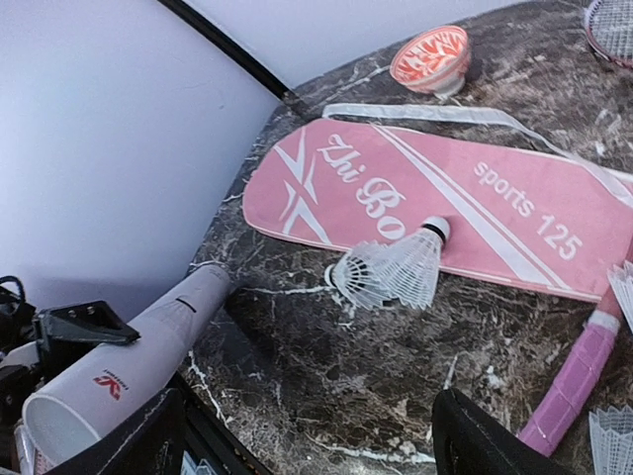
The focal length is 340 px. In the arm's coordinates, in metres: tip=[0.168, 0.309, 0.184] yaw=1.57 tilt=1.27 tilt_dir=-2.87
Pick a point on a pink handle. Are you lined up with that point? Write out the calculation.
Pink handle: at (559, 410)
Where the gripper would land, going straight down: (474, 434)
Offset right in the picture ≈ 0.064 m
Offset up in the picture ≈ -0.004 m
Picture right, in the arm's axes = (cos(yaw), sin(yaw)) = (cos(1.57), sin(1.57)) = (0.001, 1.000)
Picture up, in the arm's axes = (-sin(yaw), cos(yaw)) = (-1.000, 0.001)
Move = offset right × picture right + offset up × picture up = 0.064 × (0.001, 1.000) + (-0.004) × (-1.000, 0.001) = (0.004, 0.064) m
New position = tip + move = (0.168, 0.309) + (0.004, 0.064) = (0.172, 0.373) m
Length of the move = √(0.004² + 0.064²) = 0.064 m
Lined up (within 0.02 m)? 0.064 ≥ 0.02, so no
